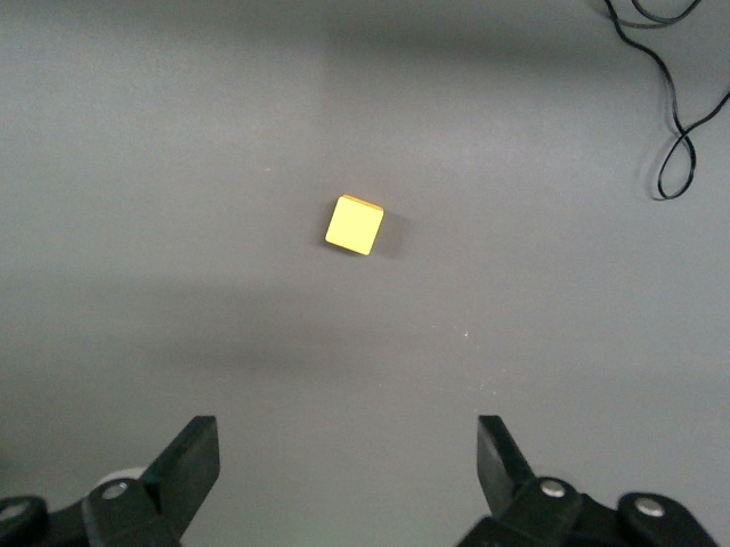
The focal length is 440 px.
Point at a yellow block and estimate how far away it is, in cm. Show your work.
Pixel: (356, 219)
Edge pixels: (346, 247), (363, 201)
Span in the image = √((363 - 346)² + (247 - 201)²) = 49 px
Physical span ≈ 5.2 cm
Distance = focal length × physical span / span in the image = 440 × 5.2 / 49 = 46.7 cm
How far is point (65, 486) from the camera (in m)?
0.608
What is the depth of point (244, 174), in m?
0.513
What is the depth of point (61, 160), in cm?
51.5
